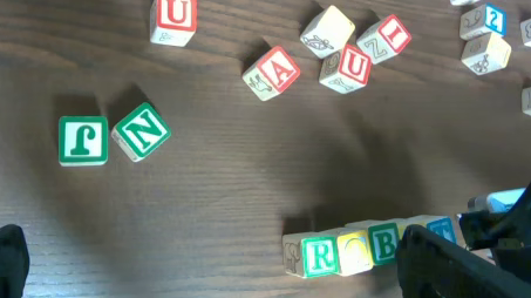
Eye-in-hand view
In the frame, the red-lettered cube located at (x=174, y=14) relative to the green block located at (x=82, y=130) is on the right.
In image terms, the vertical direction the green block located at (x=82, y=130) must move to reach the red-lettered cube located at (x=174, y=14) is up.
